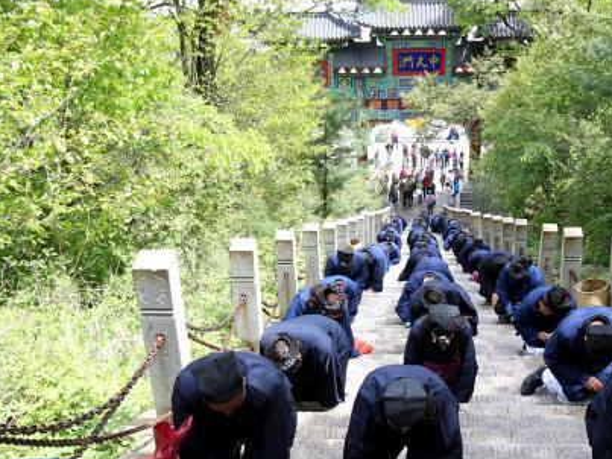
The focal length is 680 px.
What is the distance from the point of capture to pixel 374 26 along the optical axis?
38148 mm

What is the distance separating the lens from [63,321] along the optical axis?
7.69m

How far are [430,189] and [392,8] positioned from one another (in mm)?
22093

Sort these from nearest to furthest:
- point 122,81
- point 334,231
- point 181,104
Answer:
point 122,81
point 181,104
point 334,231

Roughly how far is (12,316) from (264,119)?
10.7 meters

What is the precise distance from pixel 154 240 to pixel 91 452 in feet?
20.8

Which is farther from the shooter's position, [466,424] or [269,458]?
[466,424]

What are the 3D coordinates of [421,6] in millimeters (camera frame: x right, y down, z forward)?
(6696, -12660, 38610)

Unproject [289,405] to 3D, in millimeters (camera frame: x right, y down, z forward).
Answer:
(-93, 1122, 4341)

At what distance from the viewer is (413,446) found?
4.09 meters

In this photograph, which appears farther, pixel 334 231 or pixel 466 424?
pixel 334 231

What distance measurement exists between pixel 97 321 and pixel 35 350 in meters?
1.30

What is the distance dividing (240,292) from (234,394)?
3.50 metres

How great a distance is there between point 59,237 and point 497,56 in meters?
26.0

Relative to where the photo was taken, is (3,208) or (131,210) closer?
(3,208)

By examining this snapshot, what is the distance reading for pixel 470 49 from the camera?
1492 inches

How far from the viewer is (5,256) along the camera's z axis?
29.8ft

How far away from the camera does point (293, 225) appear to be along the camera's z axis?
19375mm

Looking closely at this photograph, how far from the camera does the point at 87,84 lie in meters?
8.89

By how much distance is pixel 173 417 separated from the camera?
4271mm

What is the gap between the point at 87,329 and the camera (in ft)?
25.5

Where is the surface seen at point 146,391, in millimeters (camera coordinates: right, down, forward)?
(-1503, 1560, 6688)

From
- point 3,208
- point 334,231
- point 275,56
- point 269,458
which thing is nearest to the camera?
point 269,458
